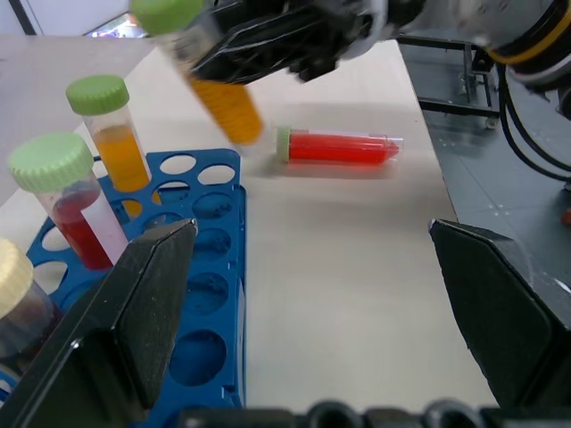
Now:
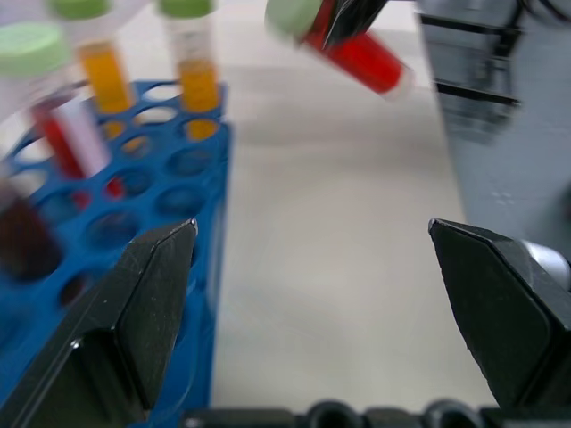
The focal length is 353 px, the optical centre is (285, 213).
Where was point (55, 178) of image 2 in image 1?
[76, 272]
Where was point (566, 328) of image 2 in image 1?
on the gripper
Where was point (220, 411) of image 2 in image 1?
on the gripper
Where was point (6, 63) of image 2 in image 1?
[36, 181]
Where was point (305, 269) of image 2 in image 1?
[329, 339]
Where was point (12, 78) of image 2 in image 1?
[40, 191]
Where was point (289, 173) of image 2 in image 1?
[301, 234]
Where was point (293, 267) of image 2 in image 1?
[317, 338]
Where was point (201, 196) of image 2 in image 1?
[224, 279]
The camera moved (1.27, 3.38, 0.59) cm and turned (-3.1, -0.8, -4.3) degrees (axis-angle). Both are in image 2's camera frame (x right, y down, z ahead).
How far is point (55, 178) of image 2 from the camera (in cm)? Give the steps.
Same point in image 1: (76, 272)
Lens distortion: small
Without the rotation = (76, 272) rotated by (3.1, 0.8, 4.3) degrees = (81, 237)
Disparity in y = 237 - 178 = 59 px
Pixels from centre = 237 - 213 = 24 px
Depth = (focal length * move down - pixels from centre * move ahead) / disparity = (353 * 3.38 - 24 * 0.59) / 59 = (1193.14 - 14.16) / 59 = 1178.98 / 59 = 20.0 cm
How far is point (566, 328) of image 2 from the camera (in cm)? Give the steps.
Same point in image 1: it moves with the camera, so can't triangulate
Depth by eye ≈ 5.7 cm
